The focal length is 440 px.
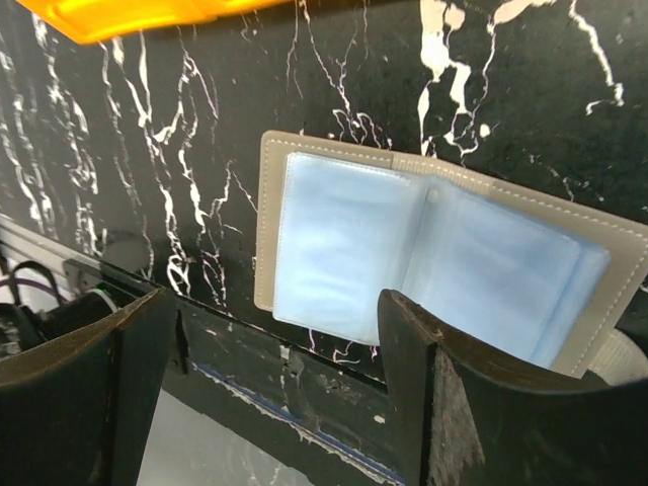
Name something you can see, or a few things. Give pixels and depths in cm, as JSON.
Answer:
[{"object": "wallet", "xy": [434, 258], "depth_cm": 19.7}, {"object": "bench", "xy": [575, 101], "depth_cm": 15.5}]

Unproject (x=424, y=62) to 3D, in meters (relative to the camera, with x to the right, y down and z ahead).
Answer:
(0.040, -0.072, 0.178)

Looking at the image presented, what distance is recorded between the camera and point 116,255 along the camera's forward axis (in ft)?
1.290

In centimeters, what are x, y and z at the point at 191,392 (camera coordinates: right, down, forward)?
(-12.3, 13.9, 40.0)

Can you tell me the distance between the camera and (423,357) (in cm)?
9.9

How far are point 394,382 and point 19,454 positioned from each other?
0.092 m

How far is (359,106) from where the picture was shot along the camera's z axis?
0.202 meters

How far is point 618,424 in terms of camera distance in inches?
1.85

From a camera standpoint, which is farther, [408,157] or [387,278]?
[387,278]

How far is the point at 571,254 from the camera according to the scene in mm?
151

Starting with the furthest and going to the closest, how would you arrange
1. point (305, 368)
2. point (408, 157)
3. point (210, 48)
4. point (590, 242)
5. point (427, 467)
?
point (305, 368), point (210, 48), point (408, 157), point (590, 242), point (427, 467)

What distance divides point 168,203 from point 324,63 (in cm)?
16.8

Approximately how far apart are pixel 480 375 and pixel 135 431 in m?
0.086

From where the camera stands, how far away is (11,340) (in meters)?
0.322

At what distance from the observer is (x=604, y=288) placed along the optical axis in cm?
16.6

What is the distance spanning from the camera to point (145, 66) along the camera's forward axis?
27.7 cm

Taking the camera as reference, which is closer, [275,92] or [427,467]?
[427,467]

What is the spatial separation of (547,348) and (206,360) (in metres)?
0.282
